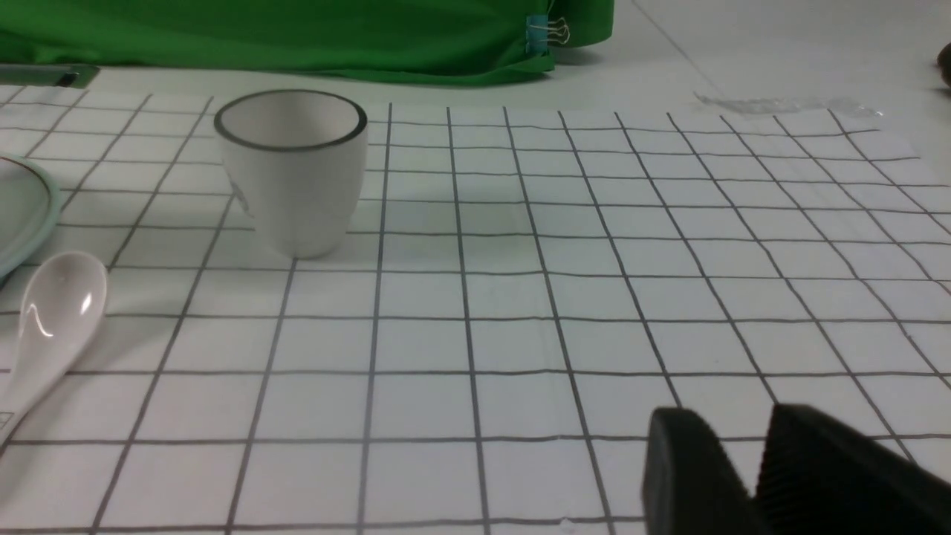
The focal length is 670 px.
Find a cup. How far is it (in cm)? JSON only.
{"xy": [292, 131], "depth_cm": 38.2}
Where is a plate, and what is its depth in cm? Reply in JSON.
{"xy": [27, 184], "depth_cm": 39.5}
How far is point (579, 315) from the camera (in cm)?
36.5
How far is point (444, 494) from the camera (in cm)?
27.0
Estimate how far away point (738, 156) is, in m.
0.54
